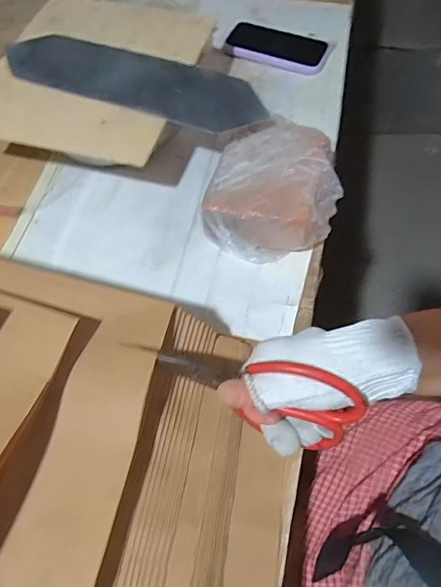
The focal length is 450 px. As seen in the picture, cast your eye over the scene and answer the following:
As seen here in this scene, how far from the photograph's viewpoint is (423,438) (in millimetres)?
445

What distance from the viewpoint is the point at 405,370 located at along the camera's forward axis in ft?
0.994

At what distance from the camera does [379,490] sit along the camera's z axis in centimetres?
43.7

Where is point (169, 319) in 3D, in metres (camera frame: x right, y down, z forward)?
(-0.042, 0.022, 0.358)

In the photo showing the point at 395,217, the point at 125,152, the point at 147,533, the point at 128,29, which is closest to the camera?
the point at 147,533

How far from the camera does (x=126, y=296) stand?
369 millimetres

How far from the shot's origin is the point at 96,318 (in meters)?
0.357

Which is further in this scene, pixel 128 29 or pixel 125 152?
pixel 128 29

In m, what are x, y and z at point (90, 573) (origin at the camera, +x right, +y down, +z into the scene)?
(-0.082, 0.178, 0.268)

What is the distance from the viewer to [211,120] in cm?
51.4

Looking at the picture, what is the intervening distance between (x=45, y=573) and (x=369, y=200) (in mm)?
1345

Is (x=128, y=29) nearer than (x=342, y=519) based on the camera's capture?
No

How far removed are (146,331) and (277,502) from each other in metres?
0.175

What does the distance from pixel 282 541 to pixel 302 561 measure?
118mm

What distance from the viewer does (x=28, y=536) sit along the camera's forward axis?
286mm

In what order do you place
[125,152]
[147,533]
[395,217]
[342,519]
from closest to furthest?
[147,533]
[342,519]
[125,152]
[395,217]

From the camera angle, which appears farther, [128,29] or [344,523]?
[128,29]

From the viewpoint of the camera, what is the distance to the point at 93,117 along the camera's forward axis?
0.514 metres

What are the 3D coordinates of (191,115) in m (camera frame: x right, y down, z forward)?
(-0.033, -0.195, 0.516)

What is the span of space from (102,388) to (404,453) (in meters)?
0.308

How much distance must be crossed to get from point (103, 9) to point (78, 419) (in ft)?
1.864

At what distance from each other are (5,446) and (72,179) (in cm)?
39.2

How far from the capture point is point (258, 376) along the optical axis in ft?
1.007
